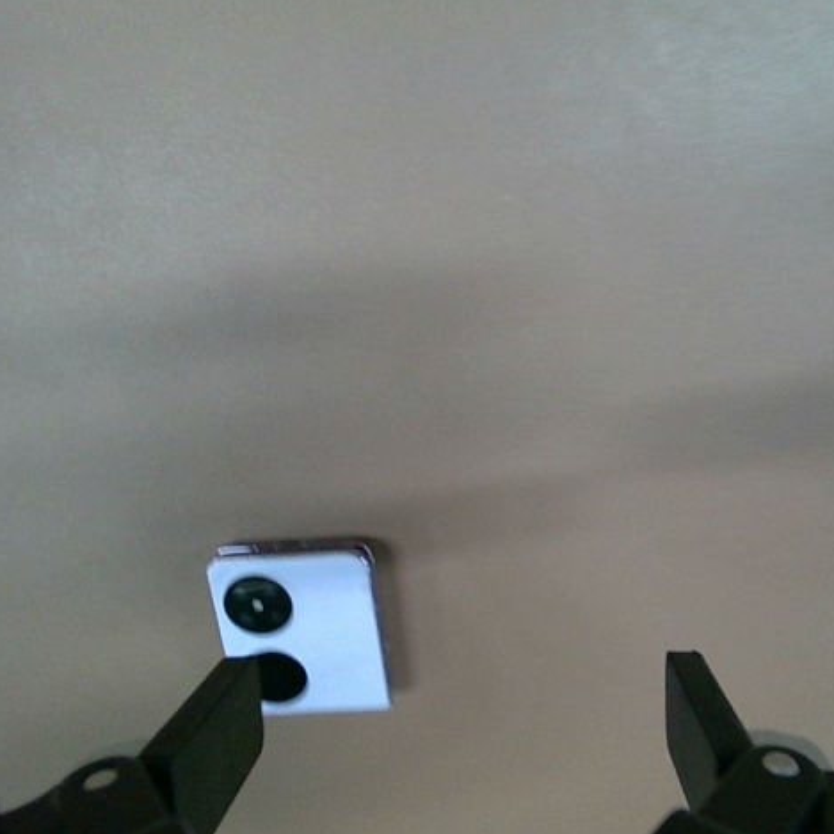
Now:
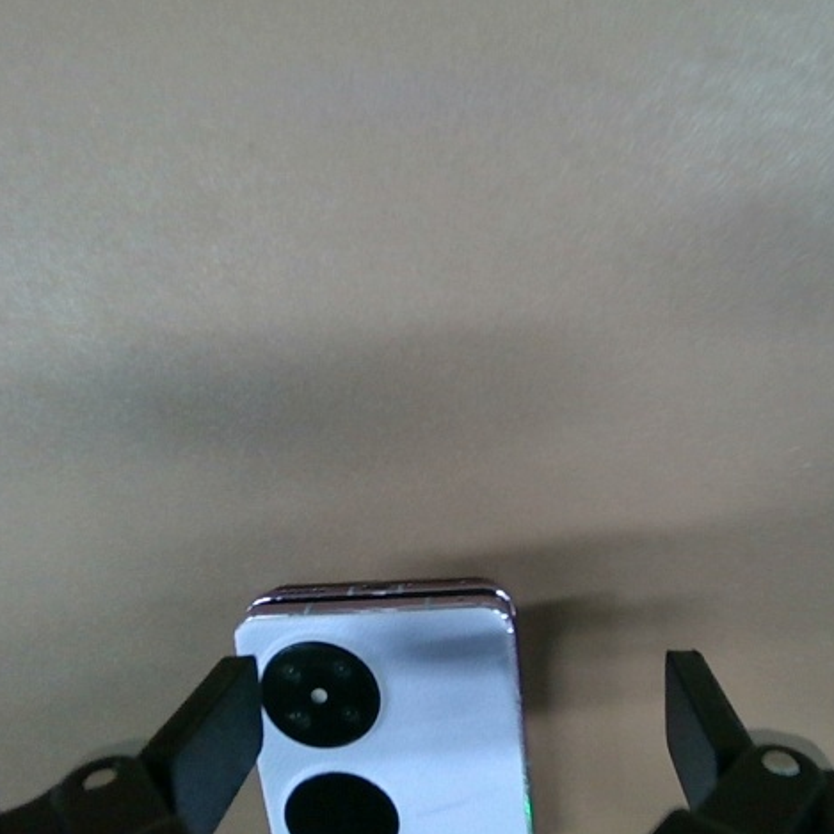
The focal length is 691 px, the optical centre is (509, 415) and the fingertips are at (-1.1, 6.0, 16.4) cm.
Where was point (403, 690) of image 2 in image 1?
[307, 603]
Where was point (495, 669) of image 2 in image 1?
[360, 593]
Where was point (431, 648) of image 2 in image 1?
[322, 580]
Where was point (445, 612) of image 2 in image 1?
[331, 560]
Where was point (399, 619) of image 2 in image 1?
[304, 563]
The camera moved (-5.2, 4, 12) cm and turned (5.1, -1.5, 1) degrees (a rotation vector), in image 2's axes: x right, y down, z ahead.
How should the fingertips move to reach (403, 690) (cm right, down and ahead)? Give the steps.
Same point in image 1: (307, 603)
Lens distortion: small
Corrected for the turn = (307, 603) rotated by (-5.1, 1.5, -1) degrees = (325, 673)
Parallax in x = 325 - 403 = -78 px
Pixels from centre = 325 - 509 = -184 px
Depth = (focal length * move right - pixels from centre * move ahead) / parallax = (691 * (-5.2) - (-184) * 12) / (-78) = (-3593.2 - (-2208)) / (-78) = -1385.2 / (-78) = 17.8 cm
Right of the camera = (x - centre x) * depth / focal length = (403 - 509) * 17.8 / 691 = -2.7 cm
Down from the camera = (y - centre y) * depth / focal length = (690 - 415) * 17.8 / 691 = 7.1 cm
Offset = (right, down, depth) - fingertips = (-2.7, 7.1, 17.8) - (-1.1, 6.0, 16.4) = (-1.6, 1.1, 1.4) cm
Between the fingers? maybe
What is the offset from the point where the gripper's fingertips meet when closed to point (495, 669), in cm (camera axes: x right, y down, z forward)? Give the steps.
Same point in image 1: (360, 593)
Lens distortion: small
Corrected for the turn = (360, 593) rotated by (-5.1, 1.5, -1) degrees = (379, 662)
Parallax in x = 379 - 495 = -116 px
Pixels from centre = 379 - 509 = -130 px
Depth = (focal length * move right - pixels from centre * move ahead) / parallax = (691 * (-5.2) - (-130) * 12) / (-116) = (-3593.2 - (-1560)) / (-116) = -2033.2 / (-116) = 17.5 cm
Right of the camera = (x - centre x) * depth / focal length = (495 - 509) * 17.5 / 691 = -0.4 cm
Down from the camera = (y - centre y) * depth / focal length = (669 - 415) * 17.5 / 691 = 6.4 cm
Offset = (right, down, depth) - fingertips = (-0.4, 6.4, 17.5) - (-1.1, 6.0, 16.4) = (0.7, 0.4, 1.1) cm
Between the fingers? maybe
